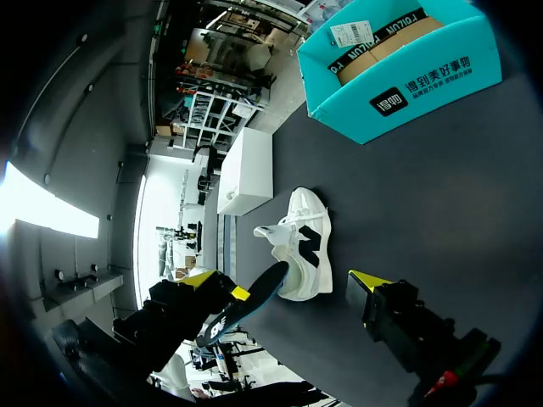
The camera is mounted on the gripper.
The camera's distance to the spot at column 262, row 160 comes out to 69.6 cm.
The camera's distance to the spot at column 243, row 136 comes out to 67.2 cm.
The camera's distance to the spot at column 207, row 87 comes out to 245.0 cm.
